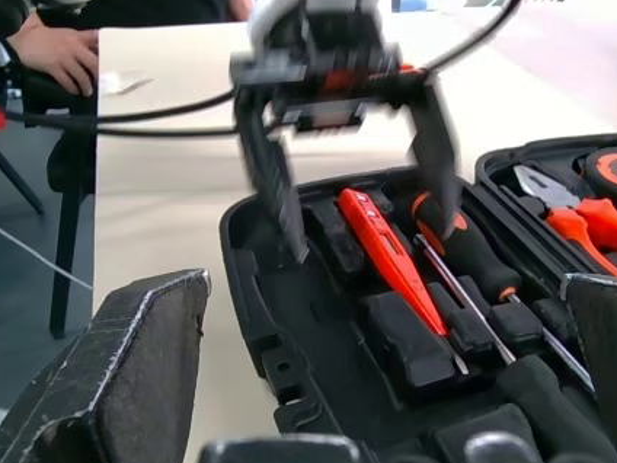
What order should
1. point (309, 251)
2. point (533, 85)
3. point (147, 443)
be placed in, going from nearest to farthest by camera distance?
point (147, 443) < point (309, 251) < point (533, 85)

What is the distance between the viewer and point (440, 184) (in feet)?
0.901

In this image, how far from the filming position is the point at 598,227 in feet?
0.951

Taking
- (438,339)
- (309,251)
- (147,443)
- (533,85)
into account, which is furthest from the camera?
(533,85)

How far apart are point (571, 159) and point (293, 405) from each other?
10.14 inches

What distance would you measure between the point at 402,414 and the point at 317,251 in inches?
4.14

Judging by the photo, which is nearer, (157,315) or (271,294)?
(157,315)

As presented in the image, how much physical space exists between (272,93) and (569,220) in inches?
6.35

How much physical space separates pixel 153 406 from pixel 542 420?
16.7 centimetres

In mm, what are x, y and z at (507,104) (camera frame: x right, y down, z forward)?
(171, -110, 492)

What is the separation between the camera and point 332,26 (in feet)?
0.788

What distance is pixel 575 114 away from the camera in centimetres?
47.5

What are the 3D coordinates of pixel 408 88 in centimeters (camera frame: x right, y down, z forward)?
(4.8, -6.8, 27.6)

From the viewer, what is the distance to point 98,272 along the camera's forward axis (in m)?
0.305

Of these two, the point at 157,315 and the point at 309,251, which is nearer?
the point at 157,315

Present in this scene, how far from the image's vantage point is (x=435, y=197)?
11.03 inches

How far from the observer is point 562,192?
1.039 feet

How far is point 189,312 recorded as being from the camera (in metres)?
0.095

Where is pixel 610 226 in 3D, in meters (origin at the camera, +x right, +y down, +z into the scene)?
(0.156, -0.003, 0.287)

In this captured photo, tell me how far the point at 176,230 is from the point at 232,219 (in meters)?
0.061

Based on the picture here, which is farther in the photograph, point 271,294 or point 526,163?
point 526,163

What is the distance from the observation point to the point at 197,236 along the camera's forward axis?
13.03 inches

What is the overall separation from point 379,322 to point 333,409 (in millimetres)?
43
